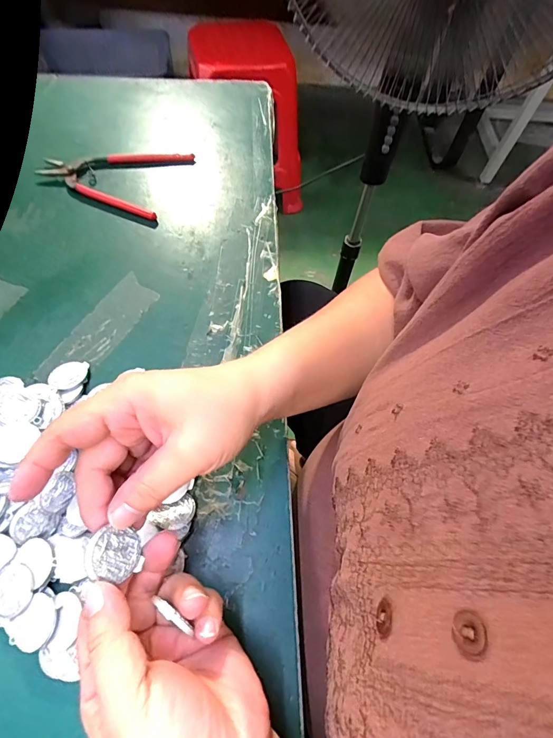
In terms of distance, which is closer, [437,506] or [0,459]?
[437,506]

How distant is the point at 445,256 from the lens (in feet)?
0.723

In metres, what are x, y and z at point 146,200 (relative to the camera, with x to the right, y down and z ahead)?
(-0.142, -0.184, 0.417)

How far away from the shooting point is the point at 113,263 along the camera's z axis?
374 mm

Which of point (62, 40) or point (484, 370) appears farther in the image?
point (62, 40)

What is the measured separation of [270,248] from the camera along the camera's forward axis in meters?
0.391

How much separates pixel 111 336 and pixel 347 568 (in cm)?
26.7

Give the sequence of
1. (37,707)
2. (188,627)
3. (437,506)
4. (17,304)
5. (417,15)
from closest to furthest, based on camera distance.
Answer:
(437,506), (188,627), (37,707), (17,304), (417,15)

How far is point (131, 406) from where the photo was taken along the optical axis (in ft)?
0.630

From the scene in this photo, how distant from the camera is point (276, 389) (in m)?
0.227

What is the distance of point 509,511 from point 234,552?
18.2cm

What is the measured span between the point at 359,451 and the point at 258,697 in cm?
12.7

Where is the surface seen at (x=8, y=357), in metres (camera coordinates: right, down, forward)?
(-0.227, -0.010, 0.323)

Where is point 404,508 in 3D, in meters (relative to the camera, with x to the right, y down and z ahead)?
(0.059, 0.064, 0.173)

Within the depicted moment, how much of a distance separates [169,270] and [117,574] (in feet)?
0.893

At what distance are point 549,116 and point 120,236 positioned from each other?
2234 mm

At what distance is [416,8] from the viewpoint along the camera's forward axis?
0.378 meters

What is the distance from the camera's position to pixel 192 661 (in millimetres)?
193

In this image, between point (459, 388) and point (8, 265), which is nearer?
point (459, 388)

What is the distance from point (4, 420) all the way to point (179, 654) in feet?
0.630

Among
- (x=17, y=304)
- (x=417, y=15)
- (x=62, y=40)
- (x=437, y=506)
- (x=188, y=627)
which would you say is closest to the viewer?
(x=437, y=506)

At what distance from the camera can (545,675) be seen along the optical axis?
11.4 cm

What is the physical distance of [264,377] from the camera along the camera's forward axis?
0.727ft
